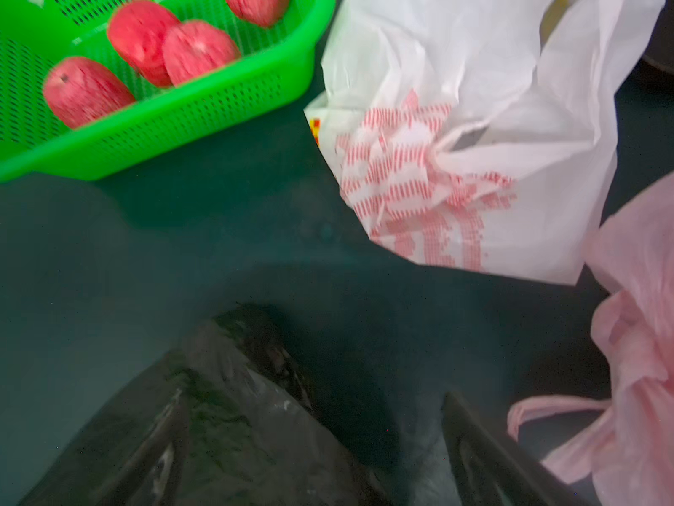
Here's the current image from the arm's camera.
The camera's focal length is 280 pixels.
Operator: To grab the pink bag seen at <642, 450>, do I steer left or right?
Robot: right
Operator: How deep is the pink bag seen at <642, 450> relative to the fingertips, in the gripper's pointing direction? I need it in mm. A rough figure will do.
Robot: about 12 millimetres
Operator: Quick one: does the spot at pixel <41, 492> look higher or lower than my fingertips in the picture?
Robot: lower
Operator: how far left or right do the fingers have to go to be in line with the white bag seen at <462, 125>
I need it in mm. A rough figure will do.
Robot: 112 millimetres to the right
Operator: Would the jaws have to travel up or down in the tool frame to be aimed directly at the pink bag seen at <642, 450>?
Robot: down
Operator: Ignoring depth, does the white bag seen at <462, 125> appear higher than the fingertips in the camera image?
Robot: yes
